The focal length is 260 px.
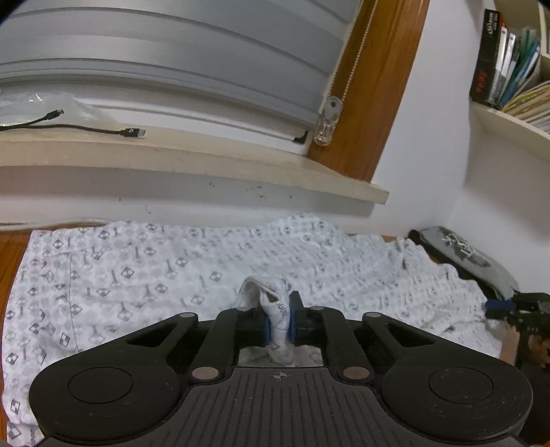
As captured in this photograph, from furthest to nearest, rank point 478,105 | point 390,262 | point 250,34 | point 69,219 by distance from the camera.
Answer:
point 478,105, point 390,262, point 250,34, point 69,219

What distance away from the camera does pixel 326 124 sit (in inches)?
16.07

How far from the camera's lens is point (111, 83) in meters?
0.243

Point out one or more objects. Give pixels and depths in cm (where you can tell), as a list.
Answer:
- bookshelf (512, 69)
- window sill (193, 169)
- black cable (86, 129)
- white garment (179, 261): 23.6 cm
- wooden table (10, 261)

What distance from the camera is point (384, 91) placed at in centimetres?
35.4

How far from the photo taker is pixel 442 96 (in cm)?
45.0

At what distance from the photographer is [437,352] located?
2.45 inches

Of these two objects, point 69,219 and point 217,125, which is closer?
point 69,219

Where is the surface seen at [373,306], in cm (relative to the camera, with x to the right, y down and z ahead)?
(11.0, 8.4, 28.6)

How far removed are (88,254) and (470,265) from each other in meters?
0.740

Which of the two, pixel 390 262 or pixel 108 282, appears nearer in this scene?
pixel 108 282

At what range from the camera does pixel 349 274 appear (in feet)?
1.086

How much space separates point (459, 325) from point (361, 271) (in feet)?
0.601

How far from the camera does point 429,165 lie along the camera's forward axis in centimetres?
55.1

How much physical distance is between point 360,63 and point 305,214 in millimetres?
281

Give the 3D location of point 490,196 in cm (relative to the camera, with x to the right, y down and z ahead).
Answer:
(73.2, -13.8, 67.8)

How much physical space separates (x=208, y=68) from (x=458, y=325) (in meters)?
0.520

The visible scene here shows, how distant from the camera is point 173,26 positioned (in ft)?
0.773
